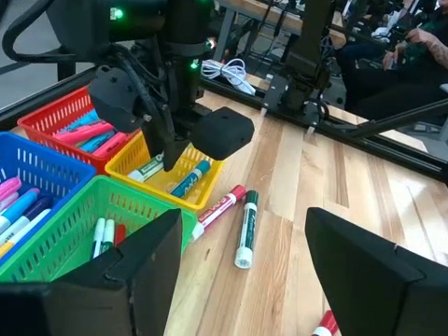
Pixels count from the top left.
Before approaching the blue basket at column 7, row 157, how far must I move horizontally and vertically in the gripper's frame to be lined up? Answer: left by 24cm, then down by 4cm
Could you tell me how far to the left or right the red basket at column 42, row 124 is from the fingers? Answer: left by 23cm
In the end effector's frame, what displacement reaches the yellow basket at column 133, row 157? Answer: left by 12cm, then down by 6cm, then forward by 26cm
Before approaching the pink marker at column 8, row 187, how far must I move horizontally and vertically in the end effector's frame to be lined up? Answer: left by 23cm, then down by 7cm
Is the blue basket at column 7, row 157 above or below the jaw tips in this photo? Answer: above
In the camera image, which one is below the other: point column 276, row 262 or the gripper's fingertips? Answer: point column 276, row 262
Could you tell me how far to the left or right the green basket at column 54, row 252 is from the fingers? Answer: left by 16cm
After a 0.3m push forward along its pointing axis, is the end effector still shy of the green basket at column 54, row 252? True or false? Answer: false
